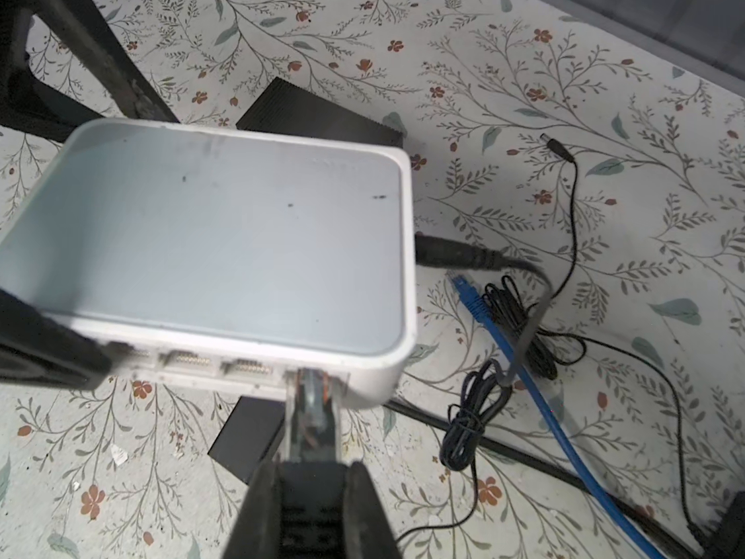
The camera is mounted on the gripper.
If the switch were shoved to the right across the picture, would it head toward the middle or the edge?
The middle

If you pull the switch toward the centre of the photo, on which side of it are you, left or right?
Right

